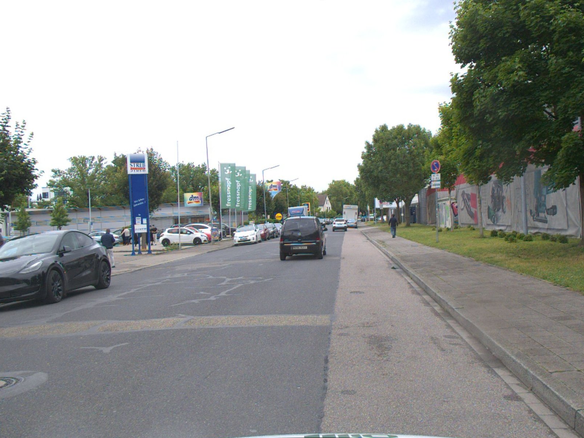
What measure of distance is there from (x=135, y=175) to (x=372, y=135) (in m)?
32.0

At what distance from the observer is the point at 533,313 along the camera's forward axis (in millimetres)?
8126

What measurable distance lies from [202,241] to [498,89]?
36328 millimetres

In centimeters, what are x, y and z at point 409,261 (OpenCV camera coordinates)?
(378, 130, 1881)

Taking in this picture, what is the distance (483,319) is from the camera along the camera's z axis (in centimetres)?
799

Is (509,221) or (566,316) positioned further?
(509,221)

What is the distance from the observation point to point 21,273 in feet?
41.4

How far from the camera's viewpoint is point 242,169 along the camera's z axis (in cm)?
5793

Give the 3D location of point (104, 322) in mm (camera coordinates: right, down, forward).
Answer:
(-3034, 1600, 9710)

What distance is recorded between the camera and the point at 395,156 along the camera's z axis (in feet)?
192

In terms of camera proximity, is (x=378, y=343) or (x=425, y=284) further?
(x=425, y=284)

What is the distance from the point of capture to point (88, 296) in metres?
14.3

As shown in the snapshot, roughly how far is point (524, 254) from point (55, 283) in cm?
1255

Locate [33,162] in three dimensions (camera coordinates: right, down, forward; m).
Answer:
(-10.52, -2.20, 24.53)

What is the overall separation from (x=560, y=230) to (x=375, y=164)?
35.7 meters

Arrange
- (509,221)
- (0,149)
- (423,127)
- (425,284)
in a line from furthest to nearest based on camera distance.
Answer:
1. (423,127)
2. (509,221)
3. (0,149)
4. (425,284)

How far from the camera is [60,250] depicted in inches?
550

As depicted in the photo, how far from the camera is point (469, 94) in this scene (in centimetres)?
1705

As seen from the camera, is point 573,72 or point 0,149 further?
point 0,149

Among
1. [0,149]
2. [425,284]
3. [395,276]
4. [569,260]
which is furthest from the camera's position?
[0,149]

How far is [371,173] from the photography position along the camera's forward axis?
59891mm

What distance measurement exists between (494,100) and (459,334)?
381 inches

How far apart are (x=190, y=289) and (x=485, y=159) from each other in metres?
9.36
